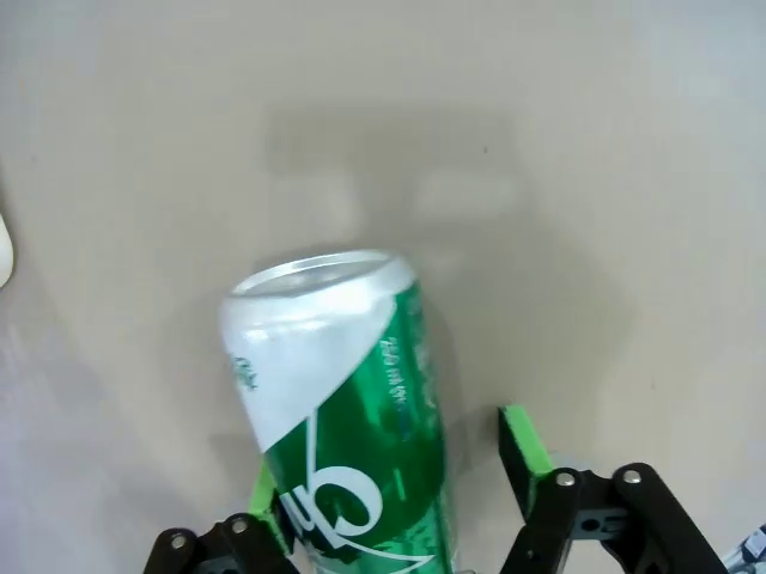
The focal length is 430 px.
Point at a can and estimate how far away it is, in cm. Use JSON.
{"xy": [326, 335], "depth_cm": 8.3}
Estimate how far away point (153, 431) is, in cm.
13.3
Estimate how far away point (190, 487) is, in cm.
14.0
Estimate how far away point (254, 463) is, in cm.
13.7
